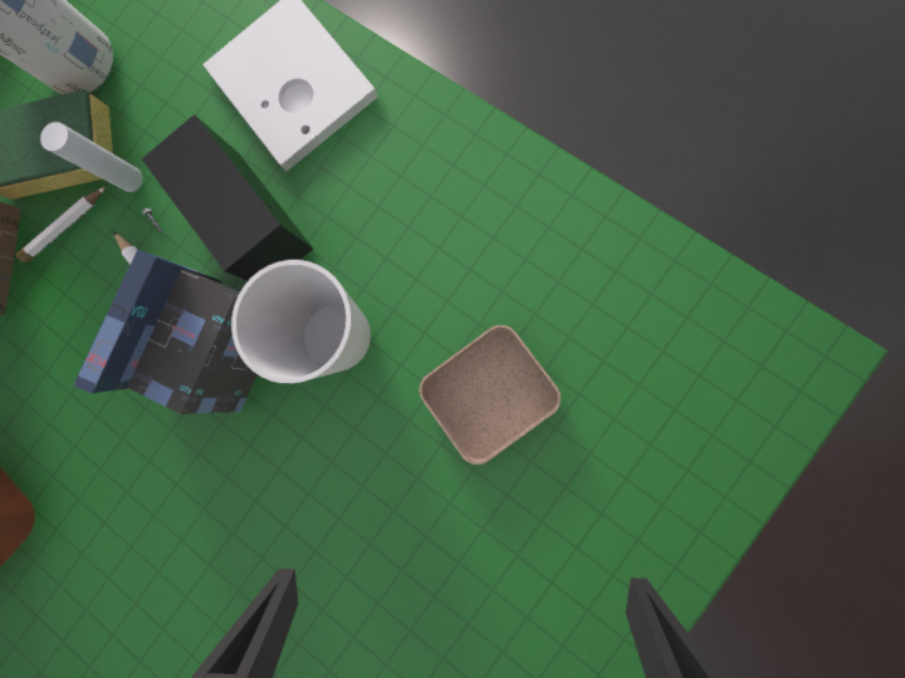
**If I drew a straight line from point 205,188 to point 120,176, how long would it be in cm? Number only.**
11.2

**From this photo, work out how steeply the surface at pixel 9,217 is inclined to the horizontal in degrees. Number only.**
90

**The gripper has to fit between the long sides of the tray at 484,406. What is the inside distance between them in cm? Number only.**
7.2

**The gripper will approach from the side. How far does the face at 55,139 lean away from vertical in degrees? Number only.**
90

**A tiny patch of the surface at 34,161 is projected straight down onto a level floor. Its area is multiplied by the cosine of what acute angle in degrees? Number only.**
0

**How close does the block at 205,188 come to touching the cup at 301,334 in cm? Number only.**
3.2

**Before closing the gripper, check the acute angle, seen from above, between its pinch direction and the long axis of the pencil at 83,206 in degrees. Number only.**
40

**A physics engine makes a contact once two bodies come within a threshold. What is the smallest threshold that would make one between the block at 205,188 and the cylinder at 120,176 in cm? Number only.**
4.7

